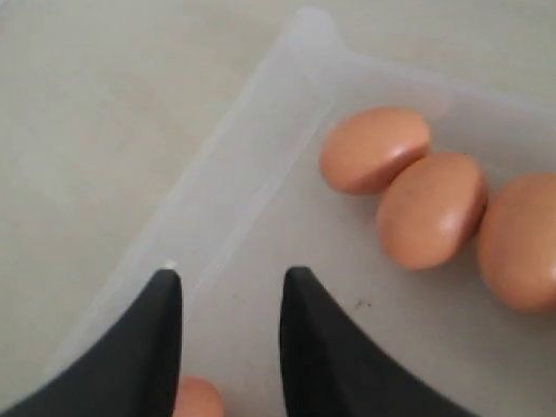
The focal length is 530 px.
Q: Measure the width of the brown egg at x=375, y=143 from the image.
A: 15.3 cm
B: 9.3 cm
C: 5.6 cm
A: C
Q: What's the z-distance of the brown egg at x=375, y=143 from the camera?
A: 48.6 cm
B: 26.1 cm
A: B
